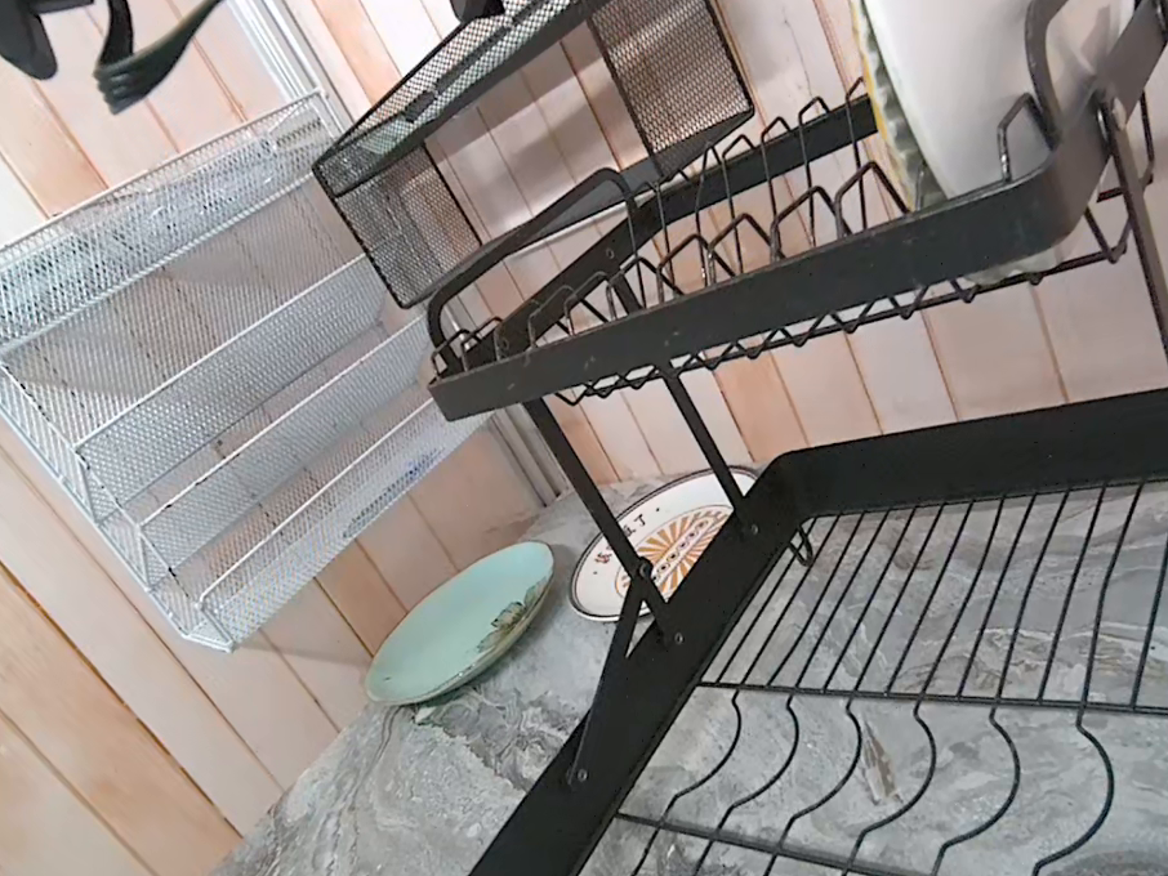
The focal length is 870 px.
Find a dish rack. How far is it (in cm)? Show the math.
Location: (210, 427)
Edge pixels: (64, 488), (356, 247)
Span in the image = sqrt((356 - 64)**2 + (488 - 247)**2) = 379 px
True span ~ 30.5 cm
Depth = focal length * true span / span in the image = 870 * 30.5 / 379 = 70.0 cm
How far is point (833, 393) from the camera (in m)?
0.71
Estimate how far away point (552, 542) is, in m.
0.86
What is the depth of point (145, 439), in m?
0.64
